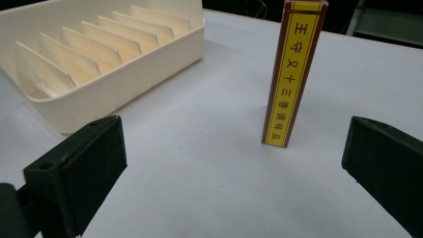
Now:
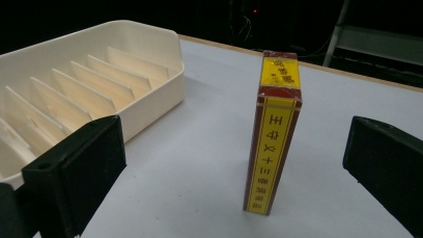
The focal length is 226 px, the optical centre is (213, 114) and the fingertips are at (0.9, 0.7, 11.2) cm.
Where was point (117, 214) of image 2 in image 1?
[143, 144]
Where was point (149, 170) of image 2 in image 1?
[172, 112]
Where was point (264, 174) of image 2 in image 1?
[286, 96]
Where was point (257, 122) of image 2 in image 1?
[282, 34]
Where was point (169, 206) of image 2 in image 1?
[191, 139]
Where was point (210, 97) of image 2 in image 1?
[230, 56]
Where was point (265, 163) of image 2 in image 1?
[287, 82]
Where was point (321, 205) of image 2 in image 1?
[338, 141]
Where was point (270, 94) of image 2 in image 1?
[296, 0]
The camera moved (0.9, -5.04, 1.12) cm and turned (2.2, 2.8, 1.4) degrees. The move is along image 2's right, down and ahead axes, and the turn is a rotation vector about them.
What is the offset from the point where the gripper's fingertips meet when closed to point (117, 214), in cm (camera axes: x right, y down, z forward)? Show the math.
Same point in image 1: (143, 144)
Lens distortion: small
Without the rotation = (143, 144) rotated by (-2.2, -2.8, -1.4) degrees = (131, 155)
Disparity in y = 155 - 214 = -59 px
Pixels from centre = 155 - 114 = 41 px
Depth = (focal length * move down - pixels from centre * move ahead) / disparity = (226 * (-5.04) - 41 * 1.12) / (-59) = (-1139.04 - 45.92) / (-59) = -1184.96 / (-59) = 20.1 cm
Right of the camera = (x - centre x) * depth / focal length = (117 - 213) * 20.1 / 226 = -8.5 cm
Down from the camera = (y - centre y) * depth / focal length = (214 - 114) * 20.1 / 226 = 8.9 cm
Offset = (right, down, depth) - fingertips = (-8.5, 8.9, 20.1) - (0.9, 0.7, 11.2) = (-9.4, 8.2, 8.9) cm
Between the fingers? no
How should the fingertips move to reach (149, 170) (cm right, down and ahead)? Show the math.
Same point in image 1: (172, 112)
Lens distortion: small
Without the rotation = (172, 112) rotated by (-2.2, -2.8, -1.4) degrees = (161, 122)
Disparity in y = 122 - 170 = -48 px
Pixels from centre = 122 - 114 = 8 px
Depth = (focal length * move down - pixels from centre * move ahead) / disparity = (226 * (-5.04) - 8 * 1.12) / (-48) = (-1139.04 - 8.96) / (-48) = -1148 / (-48) = 23.9 cm
Right of the camera = (x - centre x) * depth / focal length = (149 - 213) * 23.9 / 226 = -6.8 cm
Down from the camera = (y - centre y) * depth / focal length = (170 - 114) * 23.9 / 226 = 5.9 cm
Offset = (right, down, depth) - fingertips = (-6.8, 5.9, 23.9) - (0.9, 0.7, 11.2) = (-7.7, 5.2, 12.7) cm
Between the fingers? no
